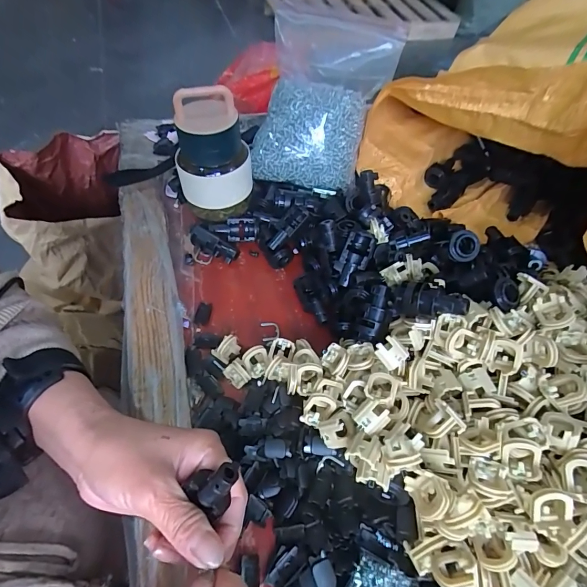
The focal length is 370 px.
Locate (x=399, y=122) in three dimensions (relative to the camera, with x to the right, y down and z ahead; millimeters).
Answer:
(141, -229, 499)

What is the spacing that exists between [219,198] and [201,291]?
3.88 inches

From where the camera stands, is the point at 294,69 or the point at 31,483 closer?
the point at 31,483

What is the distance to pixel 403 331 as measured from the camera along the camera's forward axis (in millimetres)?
310

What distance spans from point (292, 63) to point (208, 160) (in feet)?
0.58

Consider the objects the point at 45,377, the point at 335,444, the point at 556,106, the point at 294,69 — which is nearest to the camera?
the point at 45,377

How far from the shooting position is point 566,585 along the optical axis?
0.21 m

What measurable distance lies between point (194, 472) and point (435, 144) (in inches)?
19.42

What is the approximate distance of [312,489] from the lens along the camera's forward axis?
262 millimetres

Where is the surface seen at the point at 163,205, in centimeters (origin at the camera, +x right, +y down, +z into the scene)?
(-15.0, -10.2, 41.6)

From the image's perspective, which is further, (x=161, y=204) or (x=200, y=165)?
(x=161, y=204)

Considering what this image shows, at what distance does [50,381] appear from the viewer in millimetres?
229

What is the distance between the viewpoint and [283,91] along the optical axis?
0.42 metres

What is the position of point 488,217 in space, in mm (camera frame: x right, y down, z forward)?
(242, -94, 467)

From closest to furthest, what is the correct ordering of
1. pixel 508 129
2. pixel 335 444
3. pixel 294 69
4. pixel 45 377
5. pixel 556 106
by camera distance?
pixel 45 377 < pixel 335 444 < pixel 556 106 < pixel 508 129 < pixel 294 69

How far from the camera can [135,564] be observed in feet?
0.76

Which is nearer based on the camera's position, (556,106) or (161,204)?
(556,106)

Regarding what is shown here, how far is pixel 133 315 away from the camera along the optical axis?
327 millimetres

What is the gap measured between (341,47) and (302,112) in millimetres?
116

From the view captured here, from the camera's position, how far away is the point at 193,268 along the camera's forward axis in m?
0.38

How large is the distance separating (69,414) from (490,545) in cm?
27.1

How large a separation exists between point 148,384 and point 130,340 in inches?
1.80

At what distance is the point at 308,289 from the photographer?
0.37 metres
